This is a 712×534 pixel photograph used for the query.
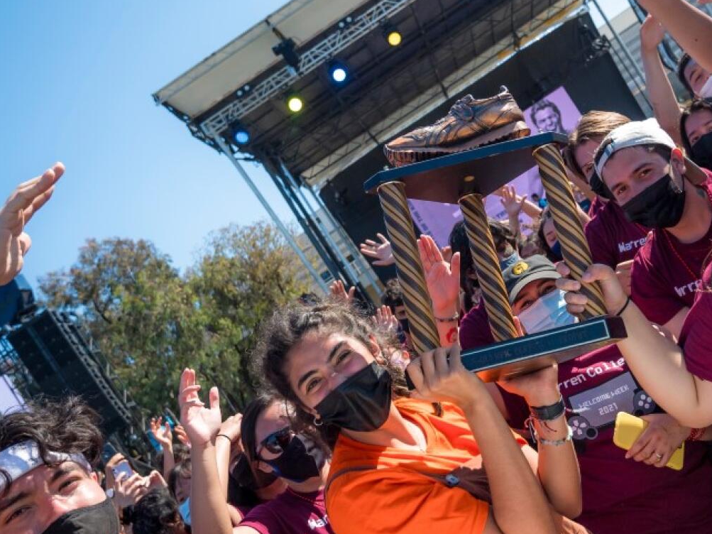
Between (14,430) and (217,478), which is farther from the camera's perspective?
(217,478)

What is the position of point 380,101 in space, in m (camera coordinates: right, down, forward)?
(0.57, -3.43, 15.81)

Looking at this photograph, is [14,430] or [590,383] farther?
[590,383]

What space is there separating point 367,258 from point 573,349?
12.0 ft

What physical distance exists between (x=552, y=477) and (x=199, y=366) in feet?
74.1

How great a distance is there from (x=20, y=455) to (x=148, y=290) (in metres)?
24.3

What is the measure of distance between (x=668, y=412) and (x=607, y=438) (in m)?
0.72

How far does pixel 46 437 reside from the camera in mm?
2229

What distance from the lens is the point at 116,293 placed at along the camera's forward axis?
2678cm

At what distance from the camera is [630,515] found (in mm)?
2684

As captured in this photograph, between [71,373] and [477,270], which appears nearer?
[477,270]

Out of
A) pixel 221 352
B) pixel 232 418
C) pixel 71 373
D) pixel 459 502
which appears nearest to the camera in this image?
pixel 459 502

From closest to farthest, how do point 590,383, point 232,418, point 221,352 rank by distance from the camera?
point 590,383
point 232,418
point 221,352

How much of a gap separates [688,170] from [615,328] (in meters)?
1.32

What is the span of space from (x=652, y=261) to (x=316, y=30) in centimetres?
994

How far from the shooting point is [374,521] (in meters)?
1.89

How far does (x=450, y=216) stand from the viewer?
1143 centimetres

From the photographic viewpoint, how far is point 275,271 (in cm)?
2613

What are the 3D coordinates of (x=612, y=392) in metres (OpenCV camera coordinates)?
(0.96, 0.47, 2.72)

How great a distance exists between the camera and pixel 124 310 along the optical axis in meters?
25.5

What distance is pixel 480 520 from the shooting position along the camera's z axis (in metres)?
1.85

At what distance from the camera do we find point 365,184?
2.06 metres

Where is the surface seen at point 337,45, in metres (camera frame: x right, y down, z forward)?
(-0.24, -3.39, 11.79)
